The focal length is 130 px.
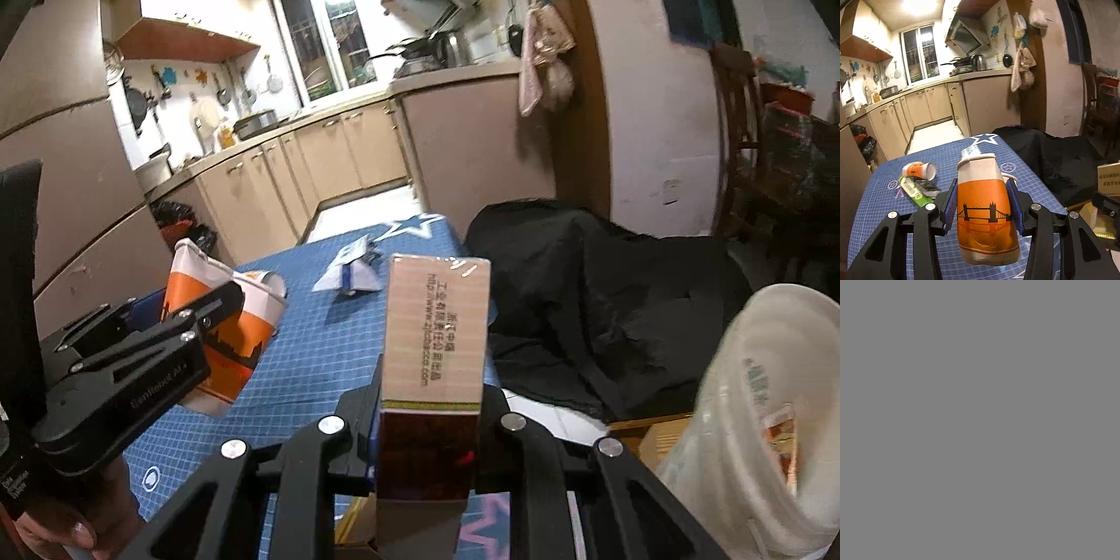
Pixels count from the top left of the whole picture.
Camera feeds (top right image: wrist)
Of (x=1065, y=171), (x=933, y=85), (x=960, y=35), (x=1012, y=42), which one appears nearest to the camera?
(x=1065, y=171)

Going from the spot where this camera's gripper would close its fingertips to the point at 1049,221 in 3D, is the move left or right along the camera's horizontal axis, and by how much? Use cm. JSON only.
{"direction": "right", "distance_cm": 3.8}

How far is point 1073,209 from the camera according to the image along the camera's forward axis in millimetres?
418

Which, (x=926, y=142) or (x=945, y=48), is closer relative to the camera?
(x=926, y=142)

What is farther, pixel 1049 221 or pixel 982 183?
pixel 982 183

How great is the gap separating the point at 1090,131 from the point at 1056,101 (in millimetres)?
736

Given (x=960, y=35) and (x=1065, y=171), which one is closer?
(x=1065, y=171)

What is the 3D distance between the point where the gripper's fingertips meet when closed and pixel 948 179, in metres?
0.26

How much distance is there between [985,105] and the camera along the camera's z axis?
3.519 ft

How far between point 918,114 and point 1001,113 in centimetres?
178.9

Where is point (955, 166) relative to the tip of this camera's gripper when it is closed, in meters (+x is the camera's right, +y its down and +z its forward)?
(-0.078, 0.043, 0.273)

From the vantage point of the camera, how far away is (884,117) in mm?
1059

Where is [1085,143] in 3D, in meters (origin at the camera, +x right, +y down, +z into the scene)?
(0.957, 0.019, 0.920)

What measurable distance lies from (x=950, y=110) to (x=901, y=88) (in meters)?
1.21

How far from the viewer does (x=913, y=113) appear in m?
2.24

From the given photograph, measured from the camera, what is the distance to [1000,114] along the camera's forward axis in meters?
1.15

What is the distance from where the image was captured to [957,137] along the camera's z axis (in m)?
1.80

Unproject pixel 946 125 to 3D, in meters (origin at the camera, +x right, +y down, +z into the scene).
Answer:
(-0.597, -0.253, 2.287)

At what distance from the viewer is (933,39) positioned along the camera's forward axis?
2.15 metres

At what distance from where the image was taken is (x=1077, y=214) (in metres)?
0.06

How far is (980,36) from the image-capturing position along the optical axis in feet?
4.19

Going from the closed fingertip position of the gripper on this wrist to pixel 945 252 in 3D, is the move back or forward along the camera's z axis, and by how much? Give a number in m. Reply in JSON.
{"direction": "forward", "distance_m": 0.042}

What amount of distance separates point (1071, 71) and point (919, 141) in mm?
2129

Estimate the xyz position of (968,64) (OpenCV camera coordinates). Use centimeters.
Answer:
(-13.7, -87.3, 133.6)

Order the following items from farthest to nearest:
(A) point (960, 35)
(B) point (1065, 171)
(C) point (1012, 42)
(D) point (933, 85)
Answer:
(D) point (933, 85) → (A) point (960, 35) → (C) point (1012, 42) → (B) point (1065, 171)

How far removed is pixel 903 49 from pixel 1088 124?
11.366 feet

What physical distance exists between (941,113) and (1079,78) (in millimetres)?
2279
